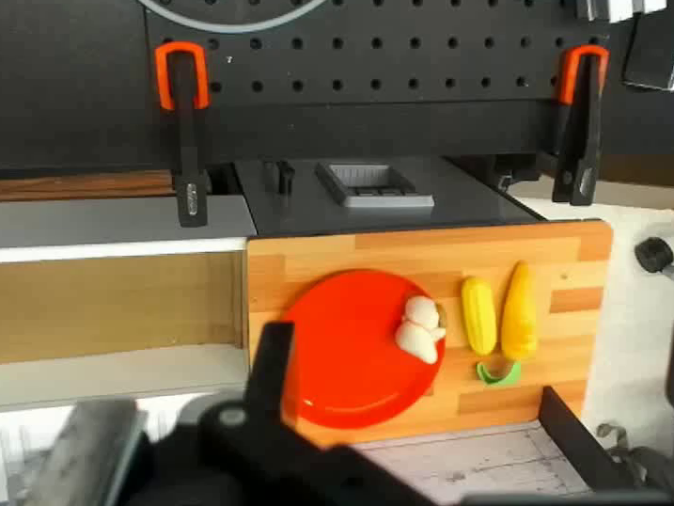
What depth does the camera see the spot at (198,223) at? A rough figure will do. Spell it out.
Seventeen inches.
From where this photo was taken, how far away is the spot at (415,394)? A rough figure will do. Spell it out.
Twenty-nine inches.
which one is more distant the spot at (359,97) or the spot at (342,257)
The spot at (342,257).
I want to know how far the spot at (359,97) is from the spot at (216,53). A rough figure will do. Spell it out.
Four inches.
